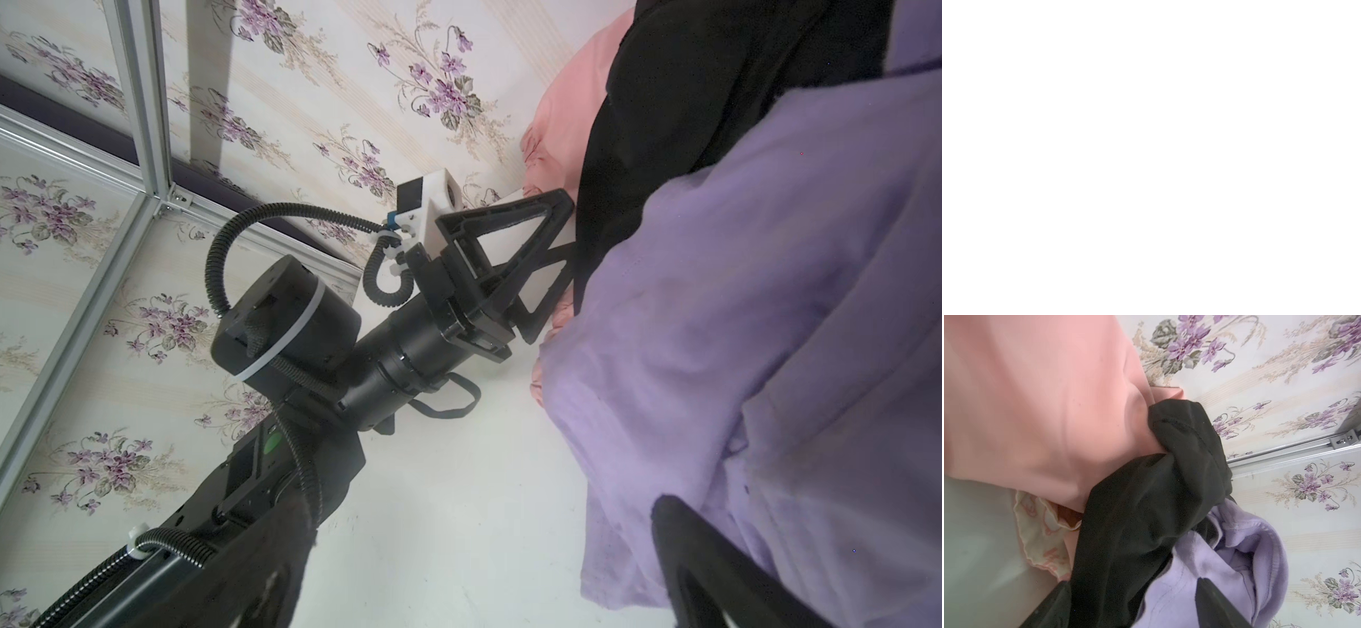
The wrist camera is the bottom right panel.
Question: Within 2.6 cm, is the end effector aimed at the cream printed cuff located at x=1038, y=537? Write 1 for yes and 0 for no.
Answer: 0

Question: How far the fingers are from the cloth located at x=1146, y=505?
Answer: 4.4 cm

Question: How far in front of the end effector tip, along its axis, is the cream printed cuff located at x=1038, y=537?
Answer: 3.0 cm

